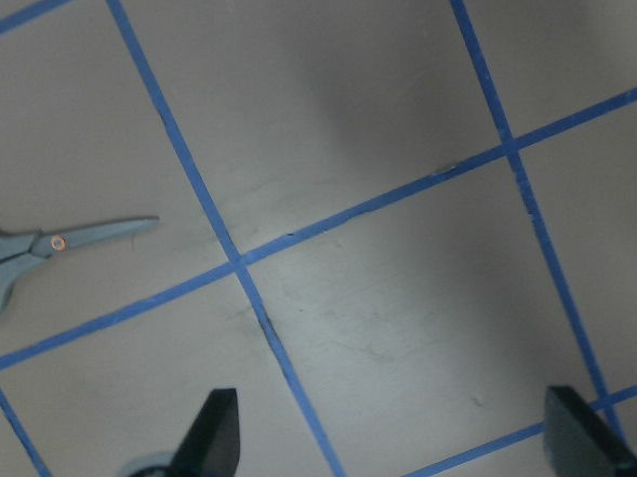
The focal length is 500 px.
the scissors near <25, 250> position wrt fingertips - left by 27 centimeters; up by 1 centimeter; forward by 24 centimeters
